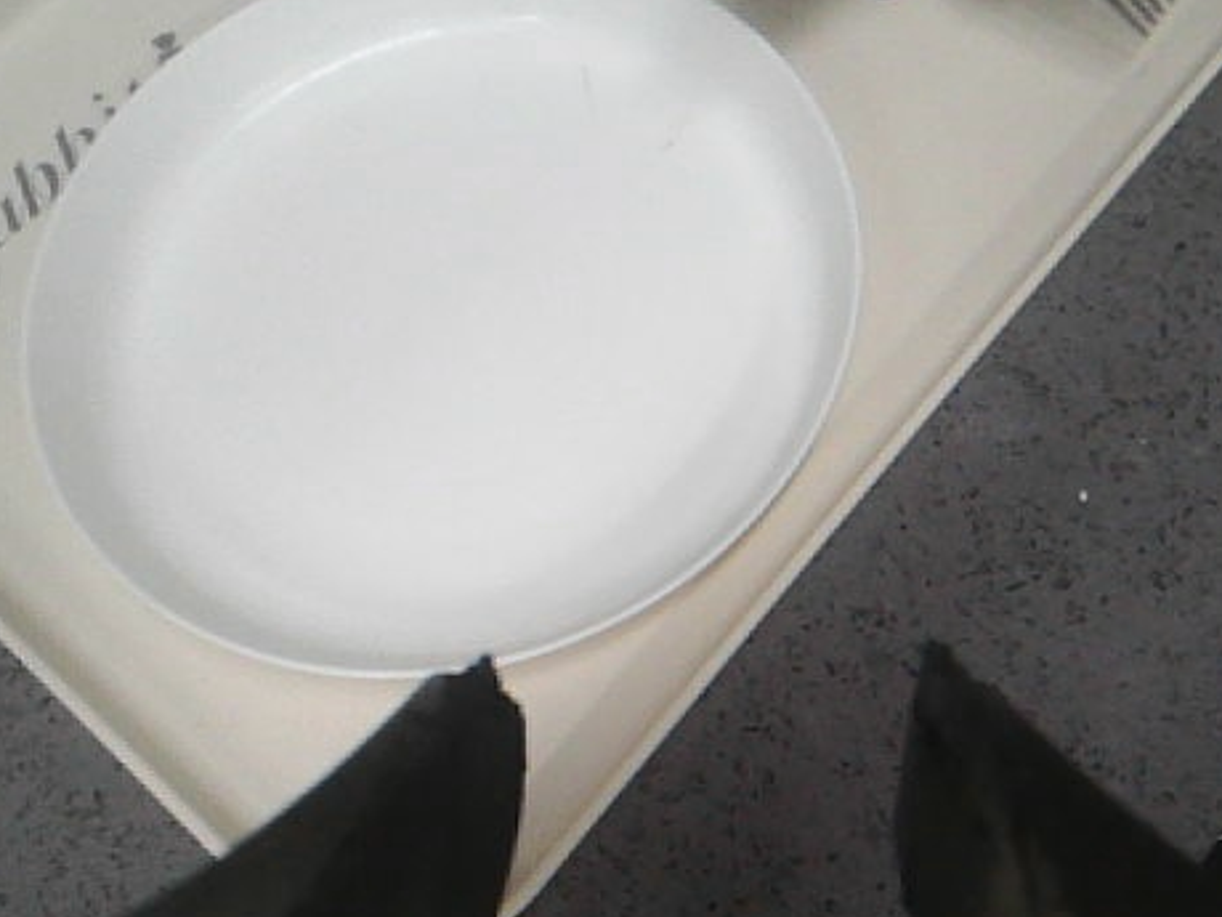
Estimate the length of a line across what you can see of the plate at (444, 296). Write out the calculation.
Physical size ≈ 18.4 cm
Edge pixels: (24, 371), (856, 243)
Size in pixels = √((856 - 24)² + (371 - 243)²) = 842 px
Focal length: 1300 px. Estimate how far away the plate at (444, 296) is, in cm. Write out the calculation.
Distance = focal length · physical size / size in pixels = 1300 · 18.4 / 842 = 28.4 cm
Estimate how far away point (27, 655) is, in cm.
27.0
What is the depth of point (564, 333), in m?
0.30
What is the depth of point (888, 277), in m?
0.30
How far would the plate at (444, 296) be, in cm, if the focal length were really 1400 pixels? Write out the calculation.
Distance = focal length · physical size / size in pixels = 1400 · 18.4 / 842 = 30.6 cm
